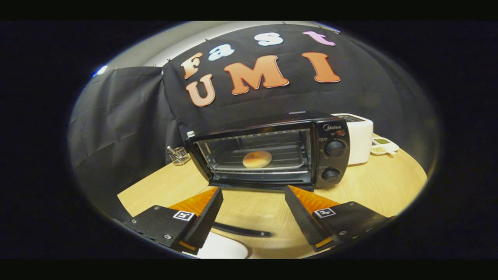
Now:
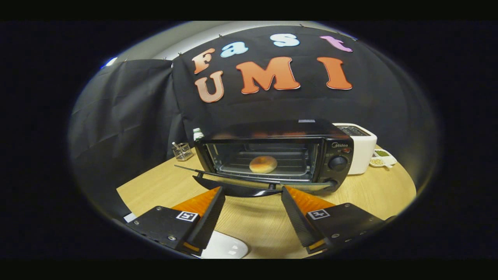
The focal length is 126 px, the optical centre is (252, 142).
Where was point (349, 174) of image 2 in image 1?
[350, 163]
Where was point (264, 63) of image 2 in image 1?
[251, 63]
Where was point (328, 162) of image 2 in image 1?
[323, 148]
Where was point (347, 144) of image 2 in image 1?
[340, 125]
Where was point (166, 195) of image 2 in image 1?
[164, 198]
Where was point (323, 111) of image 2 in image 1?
[314, 104]
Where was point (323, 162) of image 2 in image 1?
[318, 149]
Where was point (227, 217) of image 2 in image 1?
[225, 219]
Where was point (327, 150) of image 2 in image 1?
[319, 134]
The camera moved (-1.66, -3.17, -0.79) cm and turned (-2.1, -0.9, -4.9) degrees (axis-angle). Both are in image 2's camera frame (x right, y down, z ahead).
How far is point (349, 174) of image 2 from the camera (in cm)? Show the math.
Same point in image 1: (350, 163)
Lens distortion: too large to triangulate
Depth by eye ≈ 33.0 cm
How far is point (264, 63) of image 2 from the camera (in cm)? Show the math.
Same point in image 1: (251, 63)
Lens distortion: too large to triangulate
Depth by eye ≈ 59.6 cm
